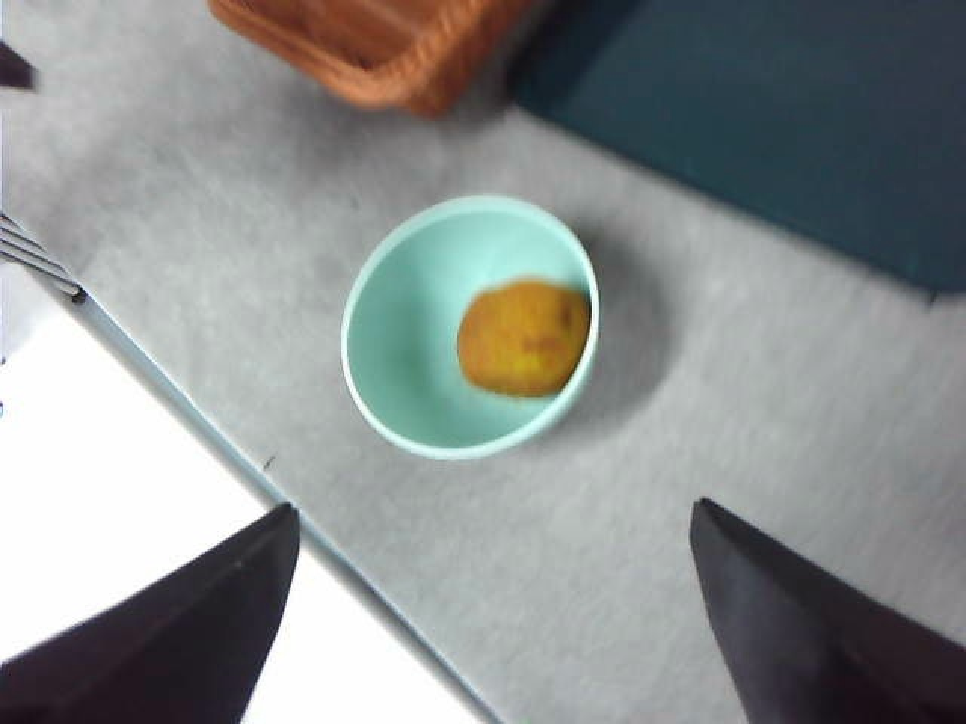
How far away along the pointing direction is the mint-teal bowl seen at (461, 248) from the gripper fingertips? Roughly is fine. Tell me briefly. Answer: Close to 221 mm.
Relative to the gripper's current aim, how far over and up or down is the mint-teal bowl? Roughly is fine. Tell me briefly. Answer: It needs 17 mm left and 4 mm up.
